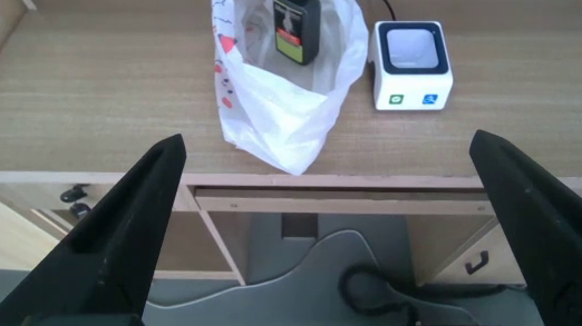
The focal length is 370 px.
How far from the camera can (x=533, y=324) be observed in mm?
989

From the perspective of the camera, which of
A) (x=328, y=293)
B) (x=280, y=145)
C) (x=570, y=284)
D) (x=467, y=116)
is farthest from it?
(x=328, y=293)

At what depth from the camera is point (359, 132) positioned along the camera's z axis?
1.569 ft

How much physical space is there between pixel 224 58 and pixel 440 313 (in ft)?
3.062

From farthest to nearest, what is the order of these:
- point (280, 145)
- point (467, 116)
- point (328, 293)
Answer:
point (328, 293), point (467, 116), point (280, 145)

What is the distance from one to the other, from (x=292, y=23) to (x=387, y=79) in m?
0.148

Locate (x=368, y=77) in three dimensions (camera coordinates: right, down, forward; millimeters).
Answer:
(110, -123, 528)

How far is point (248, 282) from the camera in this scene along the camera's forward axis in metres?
1.053

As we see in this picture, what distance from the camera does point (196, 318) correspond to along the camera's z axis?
1.003 metres

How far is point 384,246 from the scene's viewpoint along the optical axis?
1103mm

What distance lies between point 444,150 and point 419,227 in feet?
1.976

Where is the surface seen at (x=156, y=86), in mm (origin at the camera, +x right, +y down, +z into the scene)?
(-191, -109, 523)

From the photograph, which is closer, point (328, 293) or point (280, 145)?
point (280, 145)

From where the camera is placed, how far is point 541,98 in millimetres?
513

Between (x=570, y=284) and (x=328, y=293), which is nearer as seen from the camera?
(x=570, y=284)

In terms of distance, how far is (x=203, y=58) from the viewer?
555 mm

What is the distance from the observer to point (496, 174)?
0.115m

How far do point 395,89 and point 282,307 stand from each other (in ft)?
2.466

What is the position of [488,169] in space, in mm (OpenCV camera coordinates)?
(64, 2, 120)

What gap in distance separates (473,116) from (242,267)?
0.698 meters

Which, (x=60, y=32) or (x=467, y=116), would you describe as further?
(x=60, y=32)

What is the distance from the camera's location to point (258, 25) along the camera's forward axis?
57.0 cm

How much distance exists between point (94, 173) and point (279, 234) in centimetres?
74.2
